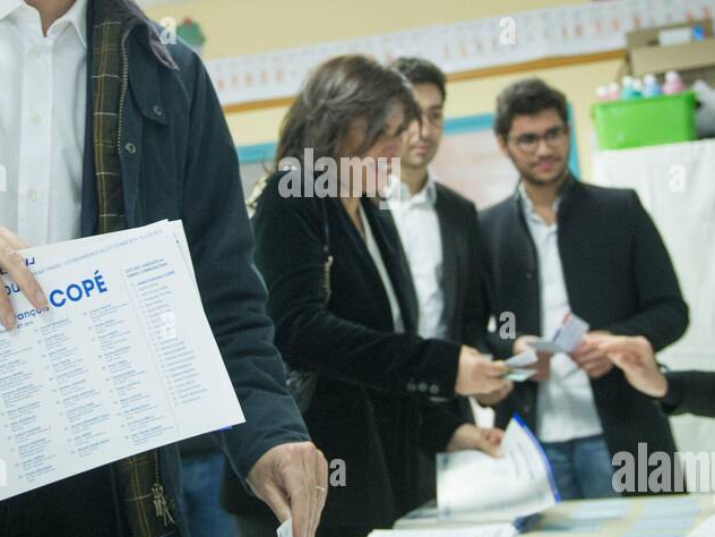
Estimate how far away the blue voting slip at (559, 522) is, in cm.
130.2
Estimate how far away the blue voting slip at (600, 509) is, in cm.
140.4
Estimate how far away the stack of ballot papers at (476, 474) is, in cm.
135.9
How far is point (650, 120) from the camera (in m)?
2.912
